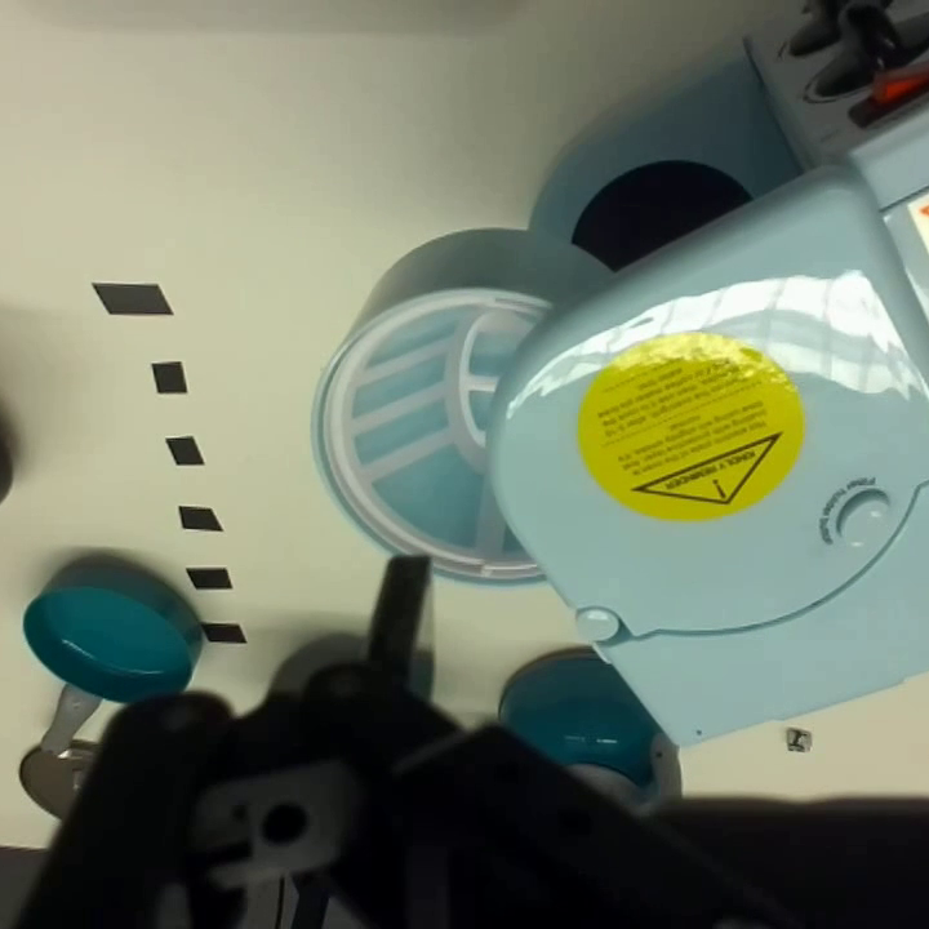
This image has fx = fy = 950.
Side to side, the width of the yellow sticker is about 6.4cm.
